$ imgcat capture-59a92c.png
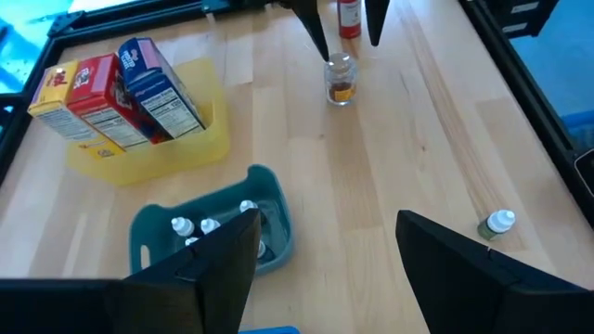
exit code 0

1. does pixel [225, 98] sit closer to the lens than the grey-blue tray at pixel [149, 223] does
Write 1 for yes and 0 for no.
0
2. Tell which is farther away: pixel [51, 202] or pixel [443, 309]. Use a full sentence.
Of the two, pixel [51, 202] and pixel [443, 309], the farther is pixel [51, 202].
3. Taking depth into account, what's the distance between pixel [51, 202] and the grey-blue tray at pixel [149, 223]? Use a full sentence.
Between pixel [51, 202] and the grey-blue tray at pixel [149, 223], the distance is 20.6 cm.
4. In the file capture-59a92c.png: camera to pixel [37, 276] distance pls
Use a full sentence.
From where the picture was taken, pixel [37, 276] is about 36.0 cm away.
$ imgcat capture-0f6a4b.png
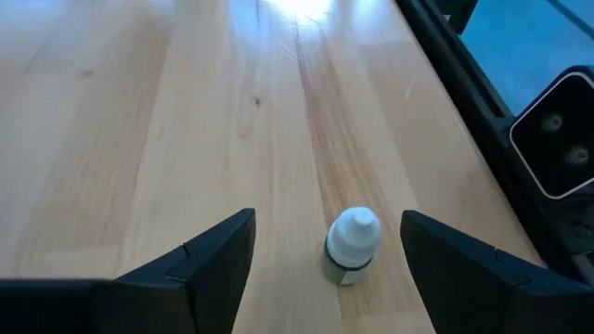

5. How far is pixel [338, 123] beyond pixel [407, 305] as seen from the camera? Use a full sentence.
The offset in depth of pixel [338, 123] relative to pixel [407, 305] is 5.7 cm.
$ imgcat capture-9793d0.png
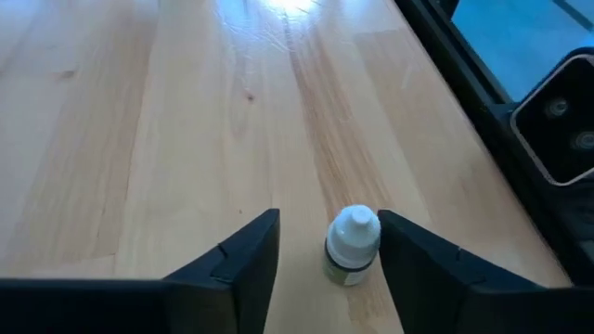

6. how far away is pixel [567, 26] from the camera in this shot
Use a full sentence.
From where the picture was taken, pixel [567, 26] is about 167.4 cm away.
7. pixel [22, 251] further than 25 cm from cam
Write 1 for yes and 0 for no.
0
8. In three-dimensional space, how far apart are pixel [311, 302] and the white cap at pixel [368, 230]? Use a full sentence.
A straight line from pixel [311, 302] to the white cap at pixel [368, 230] would be 4.8 cm long.
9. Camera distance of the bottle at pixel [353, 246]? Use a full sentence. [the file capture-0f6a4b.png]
The bottle at pixel [353, 246] is at a depth of 9.7 cm.
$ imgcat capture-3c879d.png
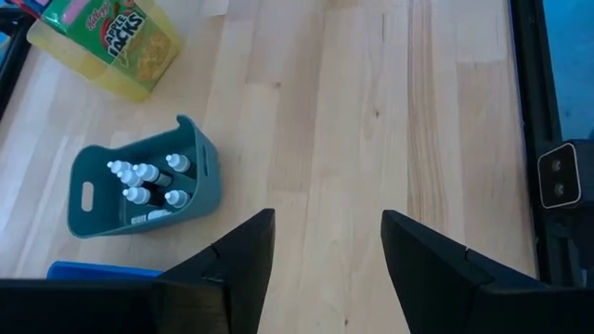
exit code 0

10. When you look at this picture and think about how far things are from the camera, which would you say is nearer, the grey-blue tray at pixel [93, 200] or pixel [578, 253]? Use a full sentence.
Of pixel [578, 253] and the grey-blue tray at pixel [93, 200], the one nearer the lens is pixel [578, 253].
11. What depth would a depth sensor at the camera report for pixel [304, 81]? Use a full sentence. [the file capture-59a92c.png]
The distance from the camera to pixel [304, 81] comes out to 43.4 cm.
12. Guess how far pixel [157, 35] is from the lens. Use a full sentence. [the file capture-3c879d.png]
Looking through the camera, pixel [157, 35] is about 37.2 cm away.
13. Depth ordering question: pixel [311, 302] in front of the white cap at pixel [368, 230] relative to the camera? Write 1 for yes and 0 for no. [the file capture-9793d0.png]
0
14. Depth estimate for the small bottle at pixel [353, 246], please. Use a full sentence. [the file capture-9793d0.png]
The camera is separated from the small bottle at pixel [353, 246] by 9.2 cm.
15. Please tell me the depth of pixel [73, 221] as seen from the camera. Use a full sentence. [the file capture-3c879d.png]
The distance from the camera to pixel [73, 221] comes out to 30.3 cm.
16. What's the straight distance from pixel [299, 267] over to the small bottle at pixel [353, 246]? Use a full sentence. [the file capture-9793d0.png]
The 3D distance between pixel [299, 267] and the small bottle at pixel [353, 246] comes to 4.3 cm.
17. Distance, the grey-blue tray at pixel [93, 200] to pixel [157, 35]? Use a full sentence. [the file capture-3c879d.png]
The real-world distance between the grey-blue tray at pixel [93, 200] and pixel [157, 35] is approximately 21.3 cm.
